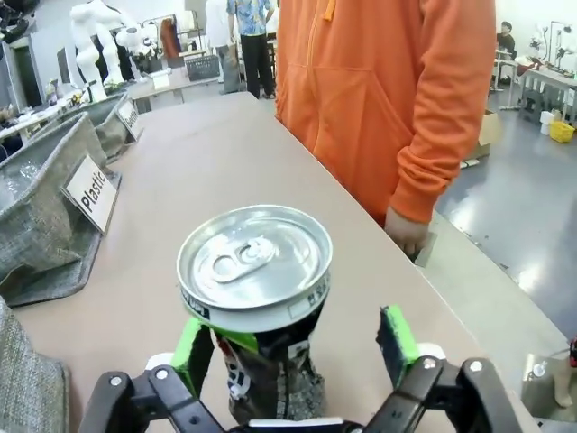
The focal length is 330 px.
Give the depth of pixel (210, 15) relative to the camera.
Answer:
398.8 centimeters
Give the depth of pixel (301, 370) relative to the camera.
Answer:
13.6 centimeters
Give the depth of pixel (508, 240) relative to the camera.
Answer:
161.0 centimeters
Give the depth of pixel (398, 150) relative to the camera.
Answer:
51.2 centimeters
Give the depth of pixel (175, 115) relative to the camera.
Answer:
75.5 centimeters
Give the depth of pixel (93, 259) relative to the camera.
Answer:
31.4 centimeters
